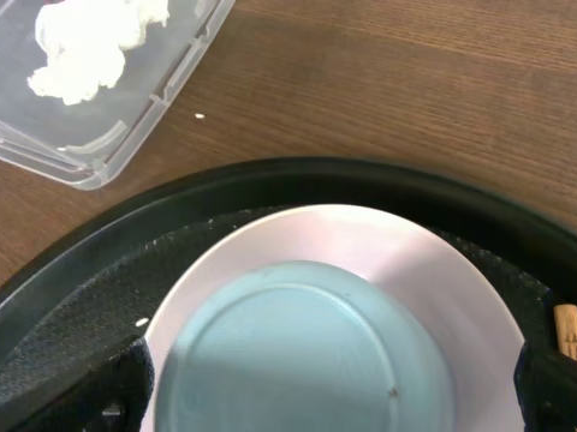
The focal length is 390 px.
To line up with the gripper, the round black tray seen at 60,313 must be moved to the right in this image.
With respect to the fingertips, the white tissue seen at 87,29 shows up on the left side of the frame.
Vertical direction of the round black tray seen at 60,313 from the white tissue seen at 87,29 in the frame: down
